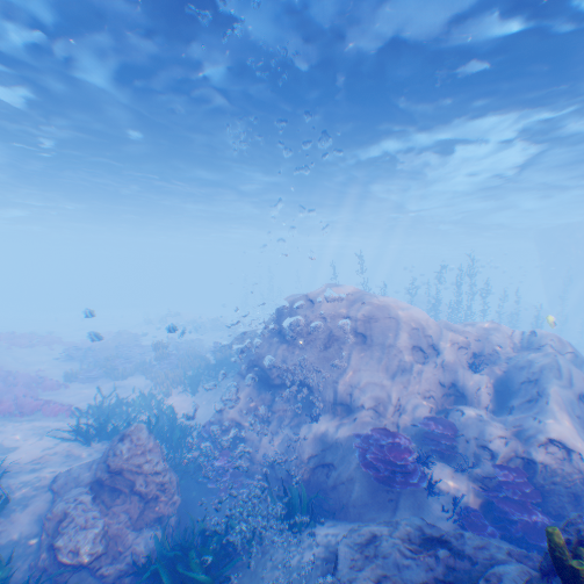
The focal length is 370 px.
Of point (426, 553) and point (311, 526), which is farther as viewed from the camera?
point (311, 526)

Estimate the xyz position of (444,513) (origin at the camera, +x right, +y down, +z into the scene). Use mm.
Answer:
(3247, 4732, 7390)

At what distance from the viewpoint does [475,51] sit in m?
11.5

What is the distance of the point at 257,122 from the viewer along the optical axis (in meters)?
17.1

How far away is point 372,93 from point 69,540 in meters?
15.8

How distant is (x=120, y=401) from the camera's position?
1692cm

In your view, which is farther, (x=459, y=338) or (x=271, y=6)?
(x=459, y=338)

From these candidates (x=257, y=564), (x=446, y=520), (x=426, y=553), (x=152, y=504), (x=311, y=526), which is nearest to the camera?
(x=426, y=553)

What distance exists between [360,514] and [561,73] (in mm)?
14976

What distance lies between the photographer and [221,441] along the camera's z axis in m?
12.7

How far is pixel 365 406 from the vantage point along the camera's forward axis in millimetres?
10434

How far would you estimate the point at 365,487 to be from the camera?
8.35m

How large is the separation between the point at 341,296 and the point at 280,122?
8979mm

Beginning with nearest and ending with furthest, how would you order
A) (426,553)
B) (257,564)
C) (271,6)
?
(426,553) < (257,564) < (271,6)

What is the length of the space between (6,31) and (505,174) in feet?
81.1

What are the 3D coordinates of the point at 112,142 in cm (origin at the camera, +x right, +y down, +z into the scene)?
(-910, -753, 2017)

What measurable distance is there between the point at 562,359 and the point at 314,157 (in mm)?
16034

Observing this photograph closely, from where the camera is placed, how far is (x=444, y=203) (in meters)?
32.3

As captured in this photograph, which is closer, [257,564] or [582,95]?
[257,564]

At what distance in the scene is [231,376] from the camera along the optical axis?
61.7ft

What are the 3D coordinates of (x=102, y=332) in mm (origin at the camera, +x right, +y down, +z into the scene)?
(-20463, 4602, 41440)

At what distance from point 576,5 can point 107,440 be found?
61.0 feet

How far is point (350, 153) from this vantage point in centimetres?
2068
